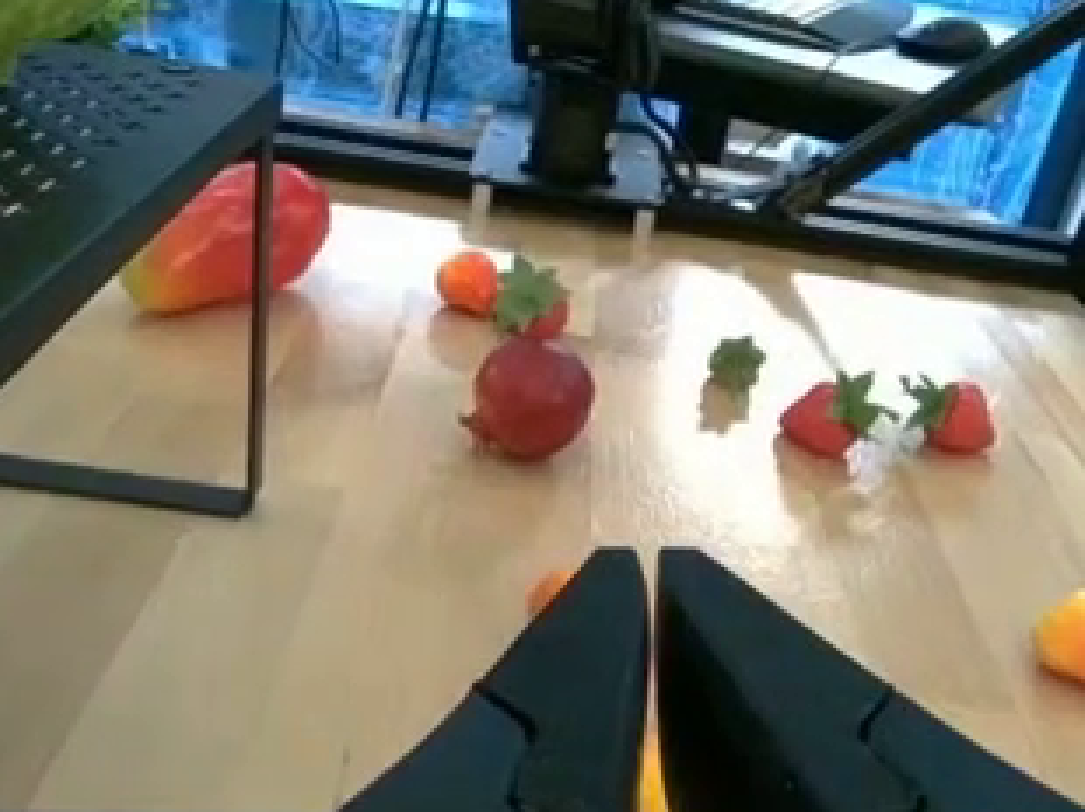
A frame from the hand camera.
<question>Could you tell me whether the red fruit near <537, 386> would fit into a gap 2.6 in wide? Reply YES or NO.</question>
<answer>YES.</answer>
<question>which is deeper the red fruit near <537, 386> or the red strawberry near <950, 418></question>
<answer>The red strawberry.</answer>
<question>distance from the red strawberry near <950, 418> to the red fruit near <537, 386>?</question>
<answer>20.2 cm.</answer>
